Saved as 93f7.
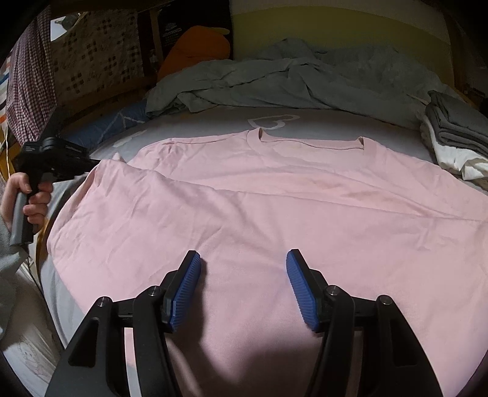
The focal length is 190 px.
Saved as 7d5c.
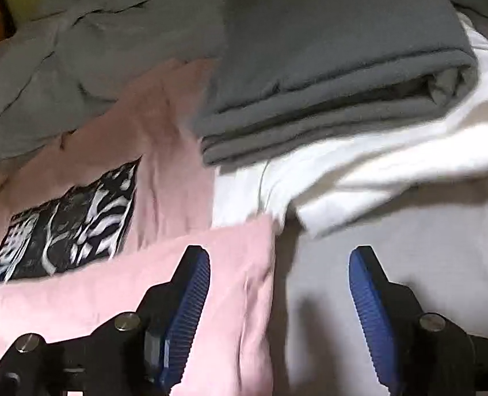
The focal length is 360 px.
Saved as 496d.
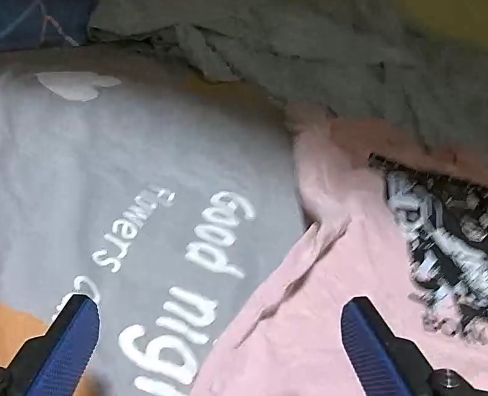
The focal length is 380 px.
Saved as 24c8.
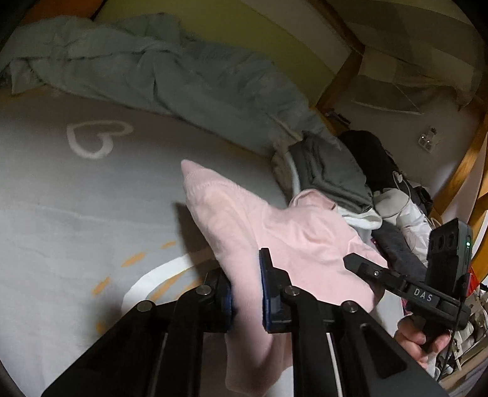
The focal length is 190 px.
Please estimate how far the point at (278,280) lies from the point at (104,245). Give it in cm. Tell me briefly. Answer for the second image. Just about 15.1 centimetres.
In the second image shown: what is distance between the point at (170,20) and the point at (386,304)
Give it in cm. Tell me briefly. Straight line: 45.9 centimetres.
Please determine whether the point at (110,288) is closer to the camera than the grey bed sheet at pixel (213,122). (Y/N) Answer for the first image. Y.
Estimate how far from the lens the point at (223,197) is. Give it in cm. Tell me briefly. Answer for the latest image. Approximately 12.0 centimetres.
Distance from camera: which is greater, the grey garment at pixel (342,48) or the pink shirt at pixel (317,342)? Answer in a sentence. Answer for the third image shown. That's the grey garment.
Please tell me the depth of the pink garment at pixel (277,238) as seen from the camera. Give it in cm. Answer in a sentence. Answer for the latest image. I'd estimate 14.0 centimetres.
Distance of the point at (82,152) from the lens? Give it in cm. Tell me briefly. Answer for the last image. Roughly 17.6 centimetres from the viewpoint.
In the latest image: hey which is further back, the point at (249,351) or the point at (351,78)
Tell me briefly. The point at (351,78), by depth.
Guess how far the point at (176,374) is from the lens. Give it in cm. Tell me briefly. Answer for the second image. 7.9 centimetres.
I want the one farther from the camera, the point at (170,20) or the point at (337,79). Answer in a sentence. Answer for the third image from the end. The point at (170,20) is the farther one.
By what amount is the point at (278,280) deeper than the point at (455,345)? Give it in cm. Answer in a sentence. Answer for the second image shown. The point at (278,280) is 13.1 centimetres farther back.
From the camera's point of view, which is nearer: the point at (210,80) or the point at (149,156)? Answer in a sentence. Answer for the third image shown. The point at (149,156) is in front.
